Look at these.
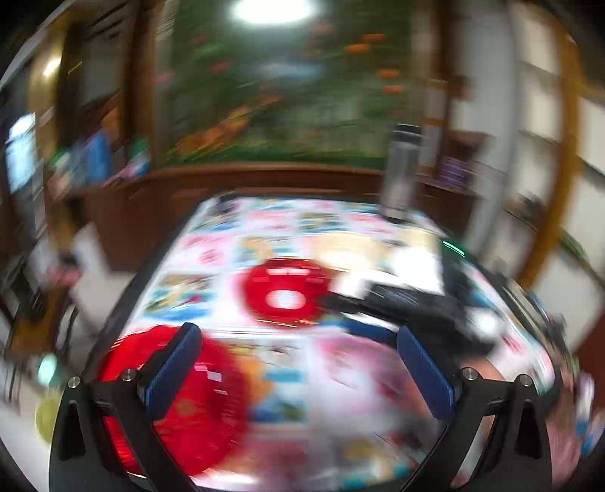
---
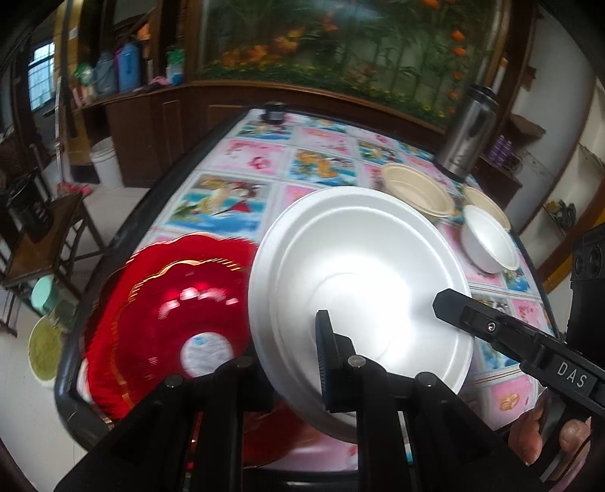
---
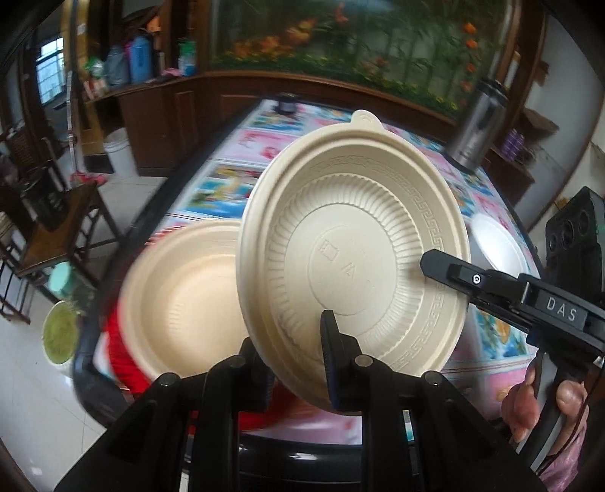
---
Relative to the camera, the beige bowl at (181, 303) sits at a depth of 163 millimetres.
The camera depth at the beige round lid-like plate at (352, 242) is 141 millimetres.
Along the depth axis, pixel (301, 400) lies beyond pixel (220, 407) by 123 millimetres.
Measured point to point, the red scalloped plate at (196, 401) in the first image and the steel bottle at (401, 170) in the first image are 706 millimetres apart.
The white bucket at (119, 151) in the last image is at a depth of 1243 millimetres.
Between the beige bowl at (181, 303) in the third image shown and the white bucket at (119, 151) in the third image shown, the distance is 1874 millimetres.
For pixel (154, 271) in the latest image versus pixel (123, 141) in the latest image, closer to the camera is pixel (154, 271) in the latest image.
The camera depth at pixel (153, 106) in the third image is 995 millimetres.
